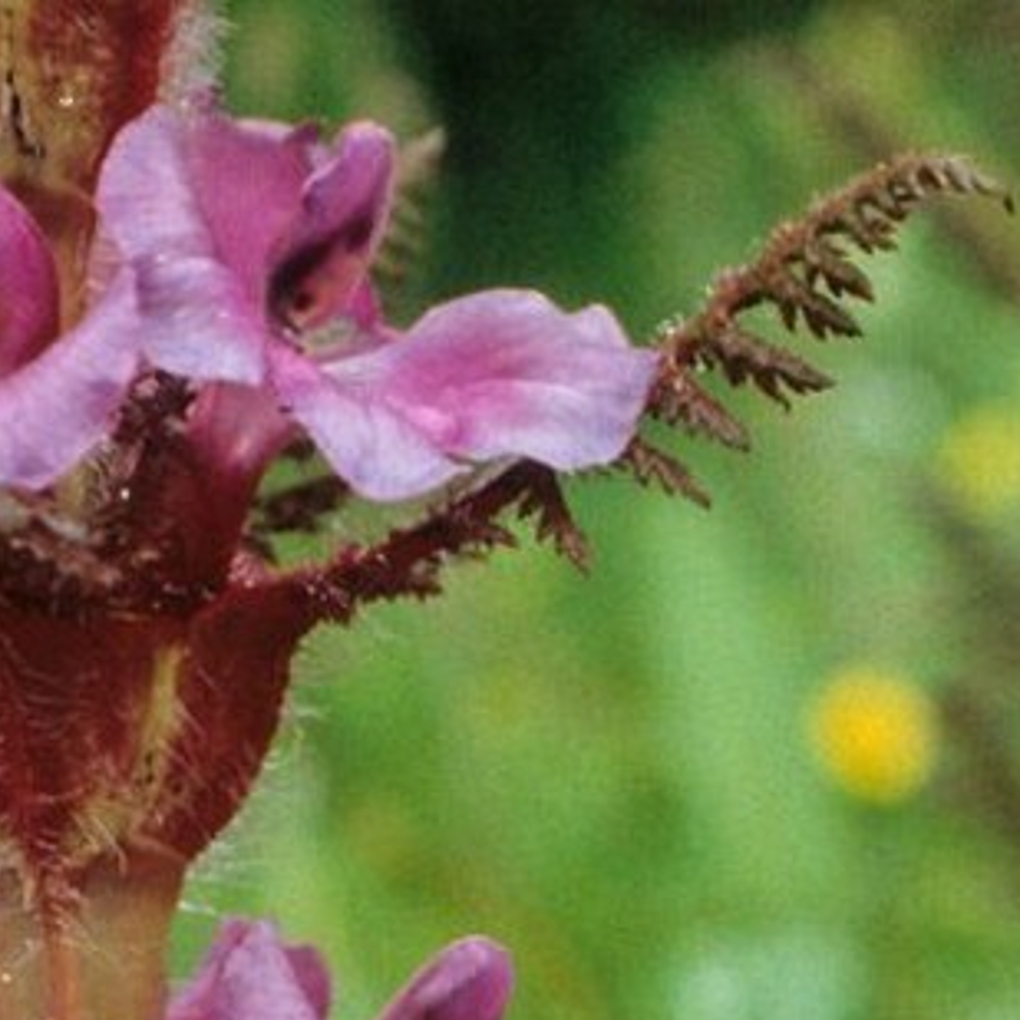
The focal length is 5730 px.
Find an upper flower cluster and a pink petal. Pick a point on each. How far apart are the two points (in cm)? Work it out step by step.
Upper flower cluster: pixel (150, 302), depth ≈ 22.5 cm
Pink petal: pixel (473, 394), depth ≈ 23.2 cm
Gap in the image plane ≈ 1.4 cm
Depth gap = 23.2 - 22.5 = 0.7 cm
Total distance = √(gap in the image plane² + depth gap²) = √(1.4² + 0.7²) = 1.6 cm
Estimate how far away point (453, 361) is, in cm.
23.4
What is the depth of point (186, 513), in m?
0.235
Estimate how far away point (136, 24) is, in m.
0.239
